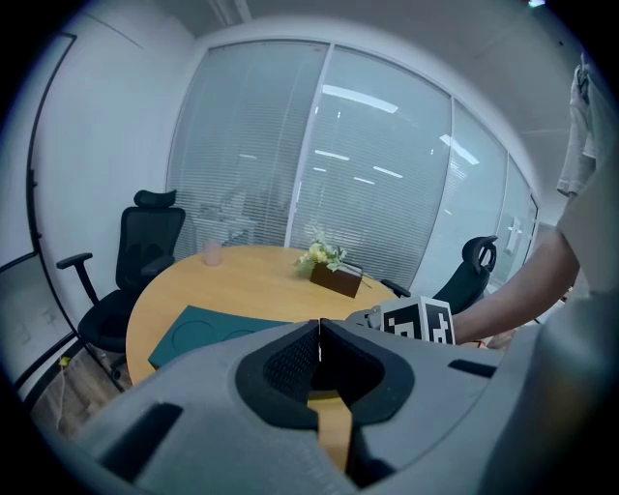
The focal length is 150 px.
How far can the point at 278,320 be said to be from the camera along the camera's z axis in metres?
0.370

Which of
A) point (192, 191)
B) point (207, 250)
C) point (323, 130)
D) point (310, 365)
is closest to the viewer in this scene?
point (310, 365)

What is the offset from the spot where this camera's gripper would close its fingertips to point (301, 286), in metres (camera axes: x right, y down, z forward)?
(-0.051, 0.101, 0.447)

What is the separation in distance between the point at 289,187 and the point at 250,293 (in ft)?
2.306

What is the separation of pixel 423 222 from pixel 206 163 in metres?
1.661

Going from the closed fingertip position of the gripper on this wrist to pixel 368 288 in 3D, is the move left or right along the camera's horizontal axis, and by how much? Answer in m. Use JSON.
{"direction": "right", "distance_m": 0.261}

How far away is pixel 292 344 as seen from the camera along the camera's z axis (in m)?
0.073

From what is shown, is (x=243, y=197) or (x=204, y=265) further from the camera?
(x=243, y=197)

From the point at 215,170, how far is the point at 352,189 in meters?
0.956

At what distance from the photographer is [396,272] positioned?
3.515 ft

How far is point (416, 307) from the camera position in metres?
0.121

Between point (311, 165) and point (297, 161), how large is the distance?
0.315ft

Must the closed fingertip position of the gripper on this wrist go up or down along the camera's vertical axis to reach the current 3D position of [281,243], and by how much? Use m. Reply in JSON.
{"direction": "up", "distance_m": 0.081}

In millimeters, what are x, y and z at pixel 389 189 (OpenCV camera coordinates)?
(526, -398, 894)

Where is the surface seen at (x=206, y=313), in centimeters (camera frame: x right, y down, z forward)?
(-21.9, 13.8, 24.9)

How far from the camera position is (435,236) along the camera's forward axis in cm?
97.9

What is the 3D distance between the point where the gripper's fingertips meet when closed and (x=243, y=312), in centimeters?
34.6

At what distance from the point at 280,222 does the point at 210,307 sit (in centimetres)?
70.2

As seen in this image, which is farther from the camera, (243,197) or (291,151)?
(243,197)

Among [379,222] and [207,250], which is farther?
[379,222]

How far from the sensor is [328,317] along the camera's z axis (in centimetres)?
42.2

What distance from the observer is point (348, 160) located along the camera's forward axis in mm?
844

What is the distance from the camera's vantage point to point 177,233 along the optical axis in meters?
0.770

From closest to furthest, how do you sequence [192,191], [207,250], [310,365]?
[310,365]
[207,250]
[192,191]

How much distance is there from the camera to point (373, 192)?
903mm

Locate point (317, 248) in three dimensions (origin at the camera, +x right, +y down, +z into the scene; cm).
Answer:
(2.2, 0.7, 57.6)

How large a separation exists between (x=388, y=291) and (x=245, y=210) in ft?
3.259
